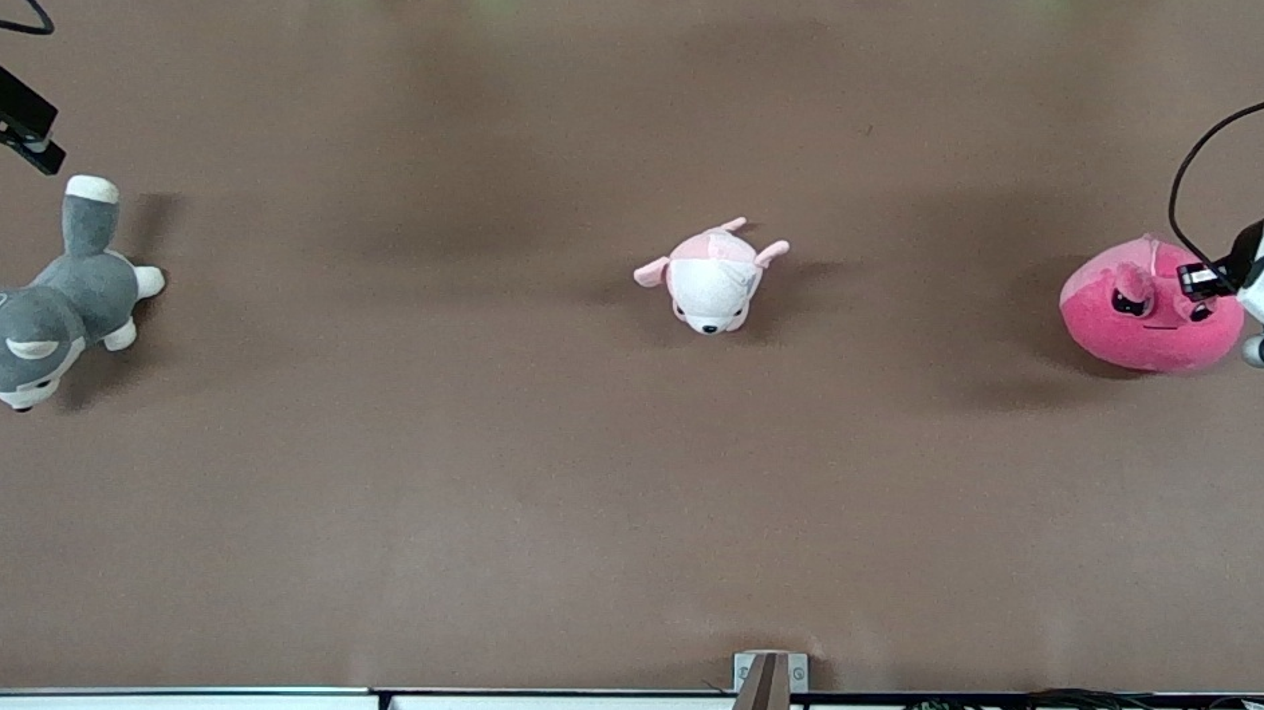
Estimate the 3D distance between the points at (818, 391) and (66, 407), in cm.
91.6
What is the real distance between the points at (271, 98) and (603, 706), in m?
0.91
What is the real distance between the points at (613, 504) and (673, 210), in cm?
37.5
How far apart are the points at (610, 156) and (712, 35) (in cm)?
22.5
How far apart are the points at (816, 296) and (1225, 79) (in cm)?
64.4
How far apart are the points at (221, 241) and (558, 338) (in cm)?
47.0
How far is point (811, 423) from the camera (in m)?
1.06
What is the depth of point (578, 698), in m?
0.97
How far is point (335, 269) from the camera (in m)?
1.14
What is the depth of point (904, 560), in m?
1.00
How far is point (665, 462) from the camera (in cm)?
104.6
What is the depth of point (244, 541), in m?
1.02
